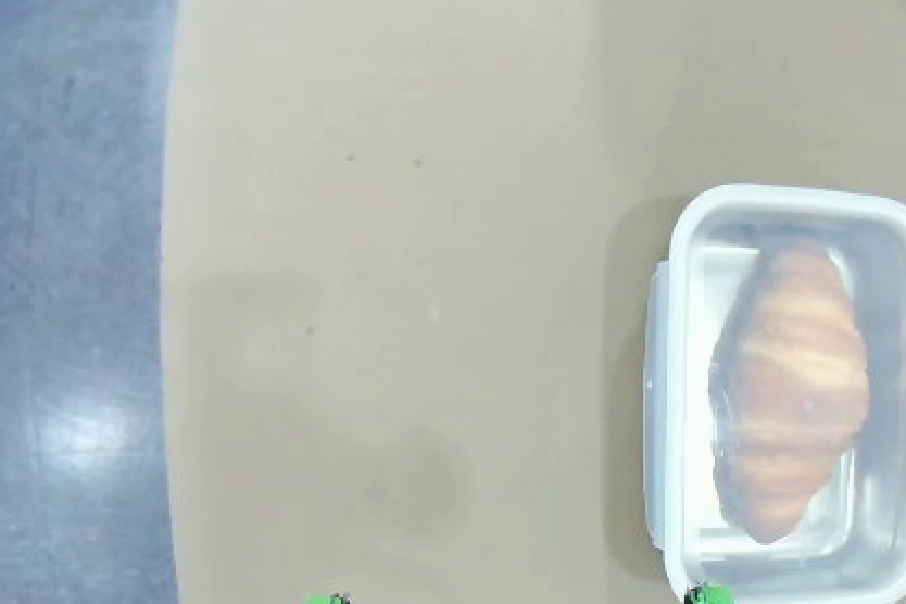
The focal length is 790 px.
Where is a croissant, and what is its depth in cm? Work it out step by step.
Position in the image: (789, 381)
Edge pixels: (782, 249), (796, 526)
Size in pixels = √((796 − 782)² + (526 − 249)²) = 277 px
Real size ≈ 13.8 cm
Distance = focal length × real size ÷ size in pixels = 790 × 13.8 ÷ 277 = 39.4 cm
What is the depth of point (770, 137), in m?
0.381
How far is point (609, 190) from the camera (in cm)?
37.3
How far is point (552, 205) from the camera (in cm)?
37.0
